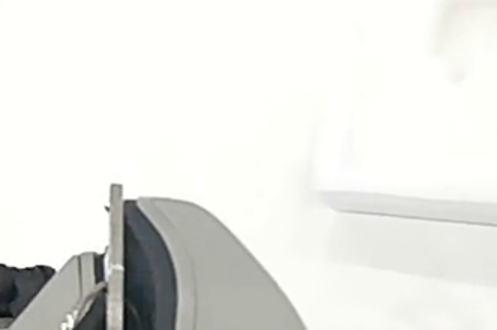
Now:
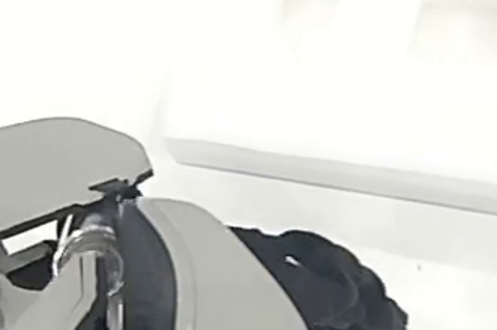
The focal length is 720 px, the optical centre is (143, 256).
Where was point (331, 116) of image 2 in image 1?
out of view
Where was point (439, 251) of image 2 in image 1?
out of view
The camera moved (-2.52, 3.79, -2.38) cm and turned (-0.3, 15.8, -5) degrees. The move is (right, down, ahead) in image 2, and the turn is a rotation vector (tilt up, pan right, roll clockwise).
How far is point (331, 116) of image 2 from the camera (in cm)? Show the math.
Match in image 1: out of view, so can't triangulate
Estimated depth ≈ 42.5 cm
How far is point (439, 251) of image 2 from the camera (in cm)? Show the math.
Match in image 1: out of view, so can't triangulate
Estimated depth ≈ 41.1 cm
